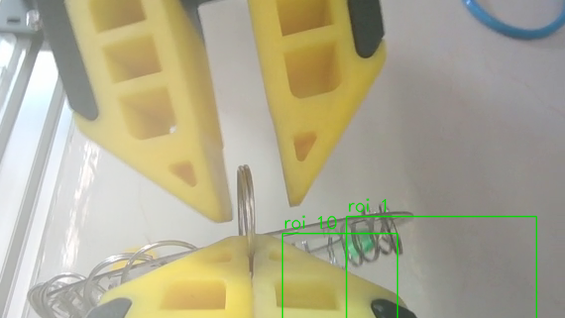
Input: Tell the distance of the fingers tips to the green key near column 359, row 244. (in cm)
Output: 18.8 centimeters.
